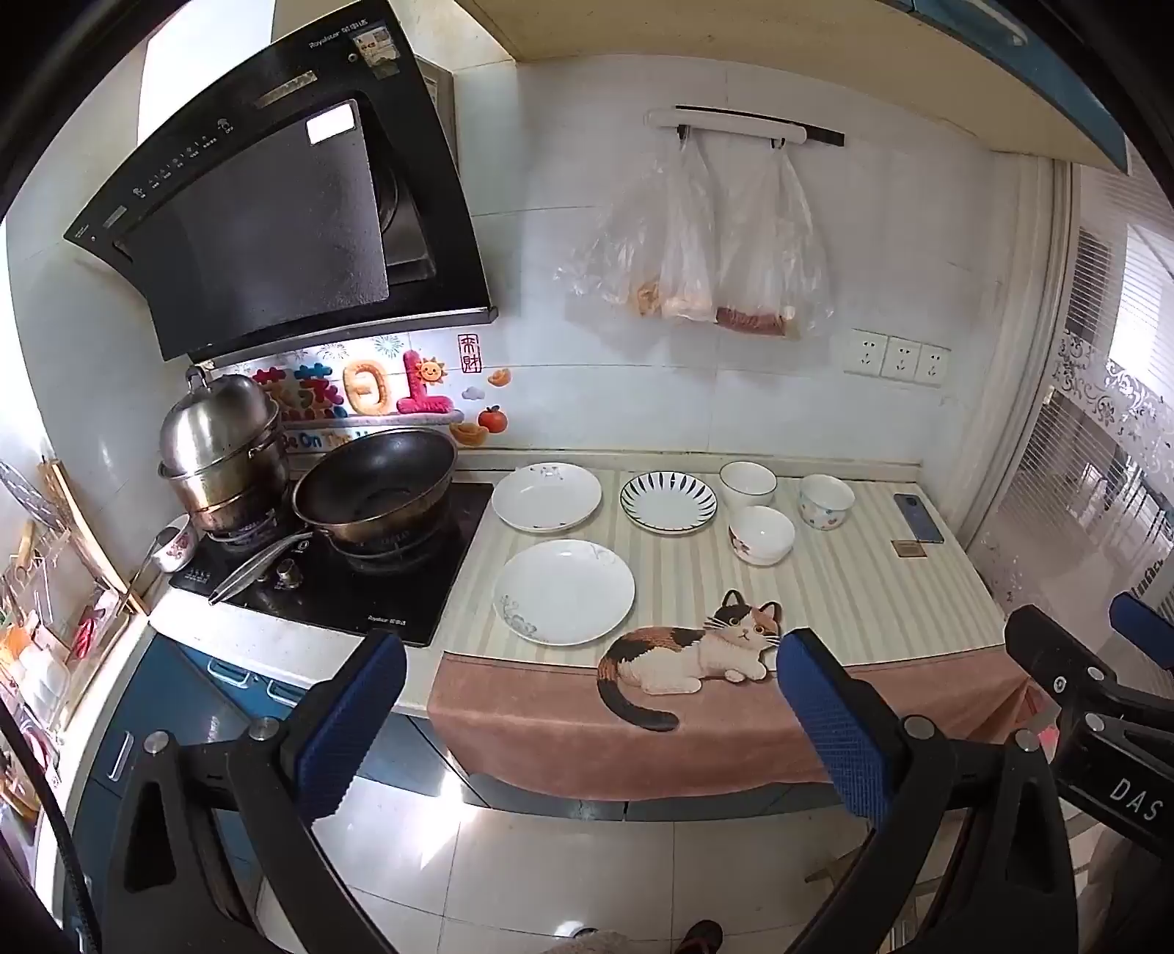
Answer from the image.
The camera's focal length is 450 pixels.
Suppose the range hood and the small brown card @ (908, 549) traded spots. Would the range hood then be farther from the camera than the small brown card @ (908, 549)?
yes
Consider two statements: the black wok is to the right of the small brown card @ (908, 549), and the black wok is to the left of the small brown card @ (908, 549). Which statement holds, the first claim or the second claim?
the second claim
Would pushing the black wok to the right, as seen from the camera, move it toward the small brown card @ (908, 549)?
yes
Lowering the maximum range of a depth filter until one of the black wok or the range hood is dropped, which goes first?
the black wok
